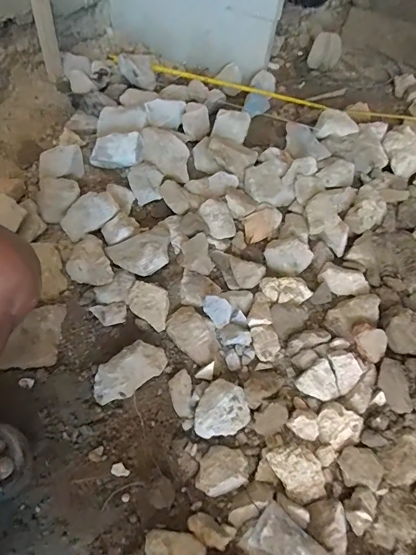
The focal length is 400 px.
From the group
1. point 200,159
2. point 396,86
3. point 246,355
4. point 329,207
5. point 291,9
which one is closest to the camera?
point 246,355

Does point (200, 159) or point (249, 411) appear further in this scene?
point (200, 159)

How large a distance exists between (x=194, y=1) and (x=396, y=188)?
2.626 ft

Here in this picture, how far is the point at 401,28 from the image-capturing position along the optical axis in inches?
54.12

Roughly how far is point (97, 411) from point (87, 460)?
67mm

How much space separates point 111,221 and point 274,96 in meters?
0.672

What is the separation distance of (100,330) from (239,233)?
1.103 ft

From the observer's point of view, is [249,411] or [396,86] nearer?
[249,411]

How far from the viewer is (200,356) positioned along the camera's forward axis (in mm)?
673

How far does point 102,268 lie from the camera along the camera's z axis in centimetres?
70.2

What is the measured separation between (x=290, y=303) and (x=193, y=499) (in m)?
0.348

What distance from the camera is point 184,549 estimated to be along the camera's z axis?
0.508m

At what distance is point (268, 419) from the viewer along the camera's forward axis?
596 millimetres

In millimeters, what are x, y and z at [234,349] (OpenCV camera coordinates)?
(45, 121, 678)

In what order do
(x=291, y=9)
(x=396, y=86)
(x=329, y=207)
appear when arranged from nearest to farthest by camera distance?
(x=329, y=207), (x=396, y=86), (x=291, y=9)

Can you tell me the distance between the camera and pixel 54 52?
40.23 inches

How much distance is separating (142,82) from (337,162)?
0.569 m

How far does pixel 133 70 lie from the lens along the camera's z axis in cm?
105.7

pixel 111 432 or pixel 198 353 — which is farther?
pixel 198 353

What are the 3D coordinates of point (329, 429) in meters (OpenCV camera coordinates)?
(0.180, 0.225, 0.604)

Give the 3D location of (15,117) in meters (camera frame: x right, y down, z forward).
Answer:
(-0.490, -0.408, 0.997)

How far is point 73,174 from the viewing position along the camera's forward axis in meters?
0.881

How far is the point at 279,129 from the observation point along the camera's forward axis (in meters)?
1.109
